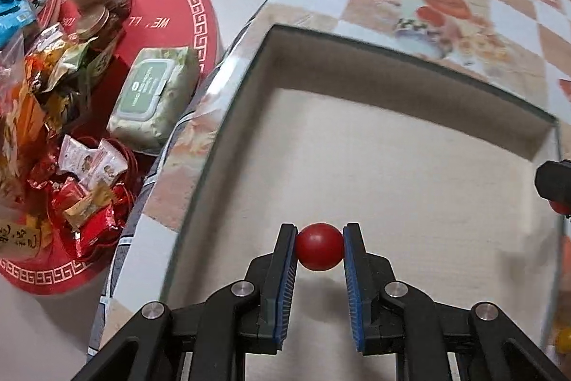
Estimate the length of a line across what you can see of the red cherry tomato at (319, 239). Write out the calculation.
Real span ≈ 2.0 cm
Edges: (319, 222), (319, 271)
Apparent span = 271 - 222 = 49 px
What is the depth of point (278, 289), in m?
0.081
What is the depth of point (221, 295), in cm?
7.5
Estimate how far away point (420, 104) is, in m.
0.192
